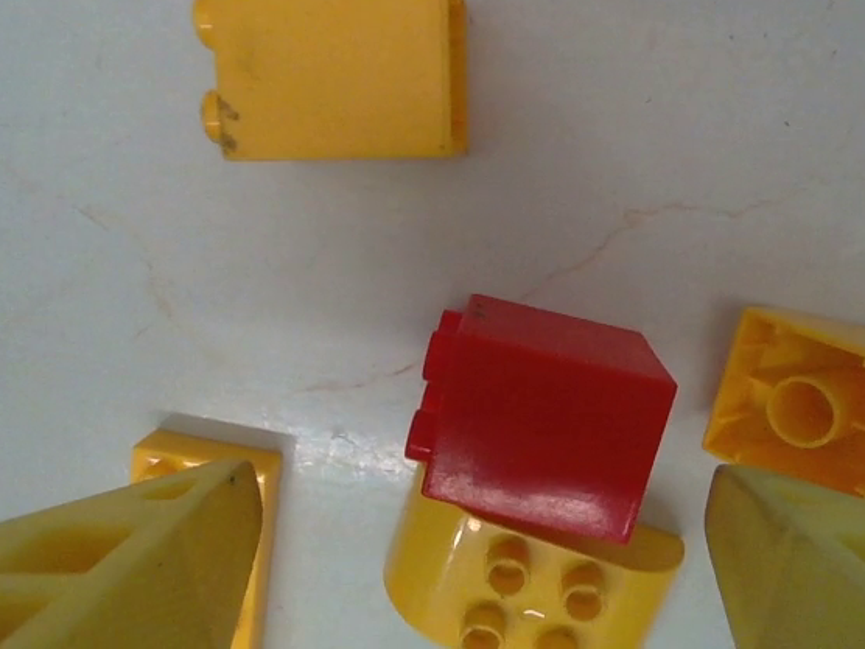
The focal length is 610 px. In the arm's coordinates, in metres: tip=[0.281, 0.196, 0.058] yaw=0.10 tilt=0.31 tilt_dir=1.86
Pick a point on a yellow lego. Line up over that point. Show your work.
Yellow lego: at (473, 582)
Spot straight below the gripper: (488, 458)
Offset right in the picture ≈ -0.003 m
Offset up in the picture ≈ -0.034 m
Picture right, in the arm's axes = (cos(yaw), sin(yaw)) = (cos(0.10), sin(0.10)) = (0.995, 0.100)
Picture up, in the arm's axes = (-sin(yaw), cos(yaw)) = (-0.100, 0.995)
Move = offset right × picture right + offset up × picture up = -0.003 × (0.995, 0.100) + (-0.034) × (-0.100, 0.995) = (0.000, -0.034) m
New position = tip + move = (0.281, 0.196) + (0.000, -0.034) = (0.281, 0.162) m
Length of the move = √(0.000² + (-0.034)²) = 0.034 m
Lined up before moving (within 0.02 m)? 0.034 ≥ 0.02, so no
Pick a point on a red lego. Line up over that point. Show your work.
Red lego: at (539, 422)
Spot straight below the gripper: (488, 458)
Offset right in the picture ≈ 0.009 m
Offset up in the picture ≈ 0.007 m
Picture right, in the arm's axes = (cos(yaw), sin(yaw)) = (cos(0.10), sin(0.10)) = (0.995, 0.100)
Picture up, in the arm's axes = (-sin(yaw), cos(yaw)) = (-0.100, 0.995)
Move = offset right × picture right + offset up × picture up = 0.009 × (0.995, 0.100) + 0.007 × (-0.100, 0.995) = (0.008, 0.008) m
New position = tip + move = (0.281, 0.196) + (0.008, 0.008) = (0.289, 0.204) m
Length of the move = √(0.008² + 0.008²) = 0.011 m
Lined up before moving (within 0.02 m)? 0.011 < 0.02, so yes
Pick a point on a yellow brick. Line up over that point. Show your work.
Yellow brick: at (165, 453)
Spot straight below the gripper: (488, 458)
Offset right in the picture ≈ -0.074 m
Offset up in the picture ≈ -0.014 m
Picture right, in the arm's axes = (cos(yaw), sin(yaw)) = (cos(0.10), sin(0.10)) = (0.995, 0.100)
Picture up, in the arm's axes = (-sin(yaw), cos(yaw)) = (-0.100, 0.995)
Move = offset right × picture right + offset up × picture up = -0.074 × (0.995, 0.100) + (-0.014) × (-0.100, 0.995) = (-0.072, -0.021) m
New position = tip + move = (0.281, 0.196) + (-0.072, -0.021) = (0.209, 0.175) m
Length of the move = √((-0.072)² + (-0.021)²) = 0.075 m
Lined up before moving (within 0.02 m)? 0.075 ≥ 0.02, so no
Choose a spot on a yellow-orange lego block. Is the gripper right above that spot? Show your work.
Yellow-orange lego block: at (339, 49)
Spot straight below the gripper: (488, 458)
Offset right in the picture ≈ -0.023 m
Offset up in the picture ≈ 0.068 m
Picture right, in the arm's axes = (cos(yaw), sin(yaw)) = (cos(0.10), sin(0.10)) = (0.995, 0.100)
Picture up, in the arm's axes = (-sin(yaw), cos(yaw)) = (-0.100, 0.995)
Move = offset right × picture right + offset up × picture up = -0.023 × (0.995, 0.100) + 0.068 × (-0.100, 0.995) = (-0.030, 0.065) m
New position = tip + move = (0.281, 0.196) + (-0.030, 0.065) = (0.251, 0.261) m
Length of the move = √((-0.030)² + 0.065²) = 0.072 m
Lined up (within 0.02 m)? 0.072 ≥ 0.02, so no
